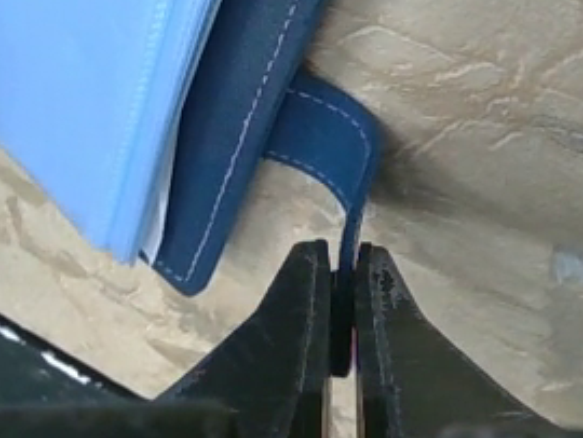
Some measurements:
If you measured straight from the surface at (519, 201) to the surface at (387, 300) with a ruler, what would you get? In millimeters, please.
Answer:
approximately 47 millimeters
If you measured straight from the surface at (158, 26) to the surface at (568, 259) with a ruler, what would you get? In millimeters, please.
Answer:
approximately 82 millimeters
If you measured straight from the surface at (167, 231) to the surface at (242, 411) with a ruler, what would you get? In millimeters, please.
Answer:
approximately 103 millimeters
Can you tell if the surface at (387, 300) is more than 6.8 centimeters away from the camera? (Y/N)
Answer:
Y
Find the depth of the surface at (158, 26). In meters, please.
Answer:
approximately 0.137 meters
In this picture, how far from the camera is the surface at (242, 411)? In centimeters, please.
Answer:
approximately 7.9 centimeters
